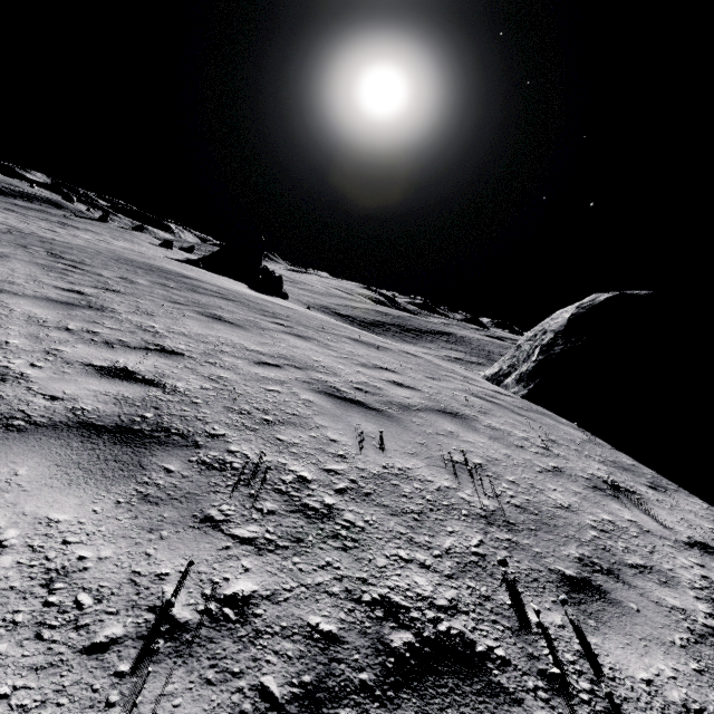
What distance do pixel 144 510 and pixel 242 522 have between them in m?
0.49

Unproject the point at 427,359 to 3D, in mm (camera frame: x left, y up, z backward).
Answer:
(-2174, -86, -10953)

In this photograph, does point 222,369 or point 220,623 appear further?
point 222,369

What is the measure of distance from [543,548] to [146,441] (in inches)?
113

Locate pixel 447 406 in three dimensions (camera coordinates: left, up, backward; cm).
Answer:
(-144, -78, -564)

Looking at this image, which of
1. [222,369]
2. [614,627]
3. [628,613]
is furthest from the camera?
[222,369]

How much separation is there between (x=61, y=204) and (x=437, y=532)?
258 feet

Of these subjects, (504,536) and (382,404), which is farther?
(382,404)

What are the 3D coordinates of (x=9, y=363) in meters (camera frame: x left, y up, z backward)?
(2.81, -0.05, -2.89)

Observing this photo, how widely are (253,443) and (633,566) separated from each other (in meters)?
3.02

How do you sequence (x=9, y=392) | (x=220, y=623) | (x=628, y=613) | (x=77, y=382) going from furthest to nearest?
(x=77, y=382)
(x=9, y=392)
(x=628, y=613)
(x=220, y=623)

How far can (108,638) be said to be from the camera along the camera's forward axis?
119 cm

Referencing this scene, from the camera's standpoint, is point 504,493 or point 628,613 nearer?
point 628,613

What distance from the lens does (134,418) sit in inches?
102

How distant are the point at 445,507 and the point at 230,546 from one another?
163 centimetres

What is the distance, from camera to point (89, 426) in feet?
7.70

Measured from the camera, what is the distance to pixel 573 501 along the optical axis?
353cm

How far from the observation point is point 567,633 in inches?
72.9

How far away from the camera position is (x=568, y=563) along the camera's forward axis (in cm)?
247

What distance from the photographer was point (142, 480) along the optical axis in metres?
2.01

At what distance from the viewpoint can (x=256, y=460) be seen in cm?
255

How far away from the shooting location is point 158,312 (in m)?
6.35

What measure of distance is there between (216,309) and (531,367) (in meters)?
9.13
